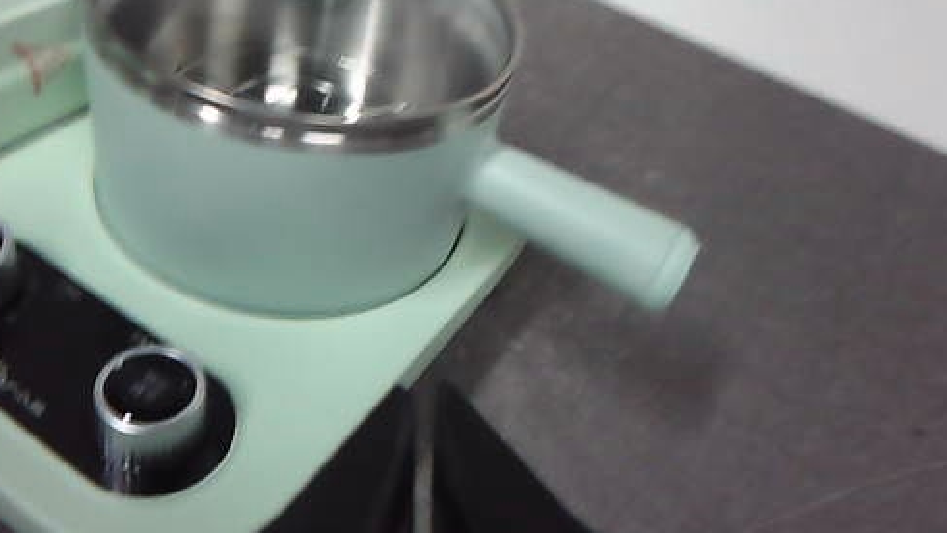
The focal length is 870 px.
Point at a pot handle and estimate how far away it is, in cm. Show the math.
Location: (581, 226)
Edges: (481, 163), (685, 278)
Size in the image = √((685 − 481)² + (278 − 163)²) = 234 px
Real size ≈ 7.9 cm
Distance from the camera = focal length × real size / size in the image = 870 × 7.9 / 234 = 29.4 cm
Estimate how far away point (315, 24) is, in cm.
35.1
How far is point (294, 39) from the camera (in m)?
0.355
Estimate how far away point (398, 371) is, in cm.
30.9
